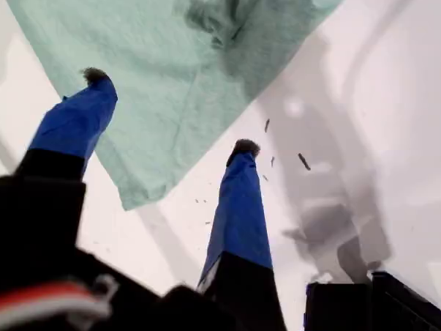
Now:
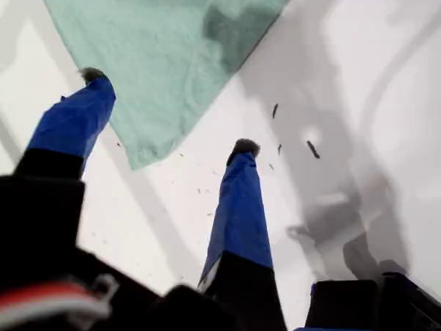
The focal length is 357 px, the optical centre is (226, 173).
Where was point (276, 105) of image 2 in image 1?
[268, 120]
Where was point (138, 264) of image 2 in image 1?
[140, 270]
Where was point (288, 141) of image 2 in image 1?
[282, 149]
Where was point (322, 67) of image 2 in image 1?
[310, 84]
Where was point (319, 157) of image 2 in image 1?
[310, 169]
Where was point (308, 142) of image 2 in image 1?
[299, 154]
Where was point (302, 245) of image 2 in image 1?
[297, 248]
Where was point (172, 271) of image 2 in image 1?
[174, 275]
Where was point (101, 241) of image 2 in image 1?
[102, 248]
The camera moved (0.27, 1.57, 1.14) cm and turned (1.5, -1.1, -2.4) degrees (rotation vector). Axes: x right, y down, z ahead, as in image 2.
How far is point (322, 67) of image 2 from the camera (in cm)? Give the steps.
Match in image 1: (310, 84)
Lens distortion: small
With the camera's turn undone = (310, 84) rotated by (-1.5, 1.1, 2.4) degrees = (320, 97)
Parallax in y = 97 − 67 = 30 px
Pixels from centre = 97 − 173 = -76 px
Depth = (focal length × move down − pixels from centre × move ahead) / parallax = (357 × 1.57 − (-76) × 1.14) / 30 = (560.49 − (-86.64)) / 30 = 647.13 / 30 = 21.6 cm
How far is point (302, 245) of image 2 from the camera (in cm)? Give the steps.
Match in image 1: (297, 248)
Lens distortion: small
With the camera's turn undone = (297, 248) rotated by (-1.5, 1.1, 2.4) degrees = (301, 261)
Parallax in y = 261 − 245 = 16 px
Pixels from centre = 261 − 173 = 88 px
Depth = (focal length × move down − pixels from centre × move ahead) / parallax = (357 × 1.57 − 88 × 1.14) / 16 = (560.49 − 100.32) / 16 = 460.17 / 16 = 28.8 cm
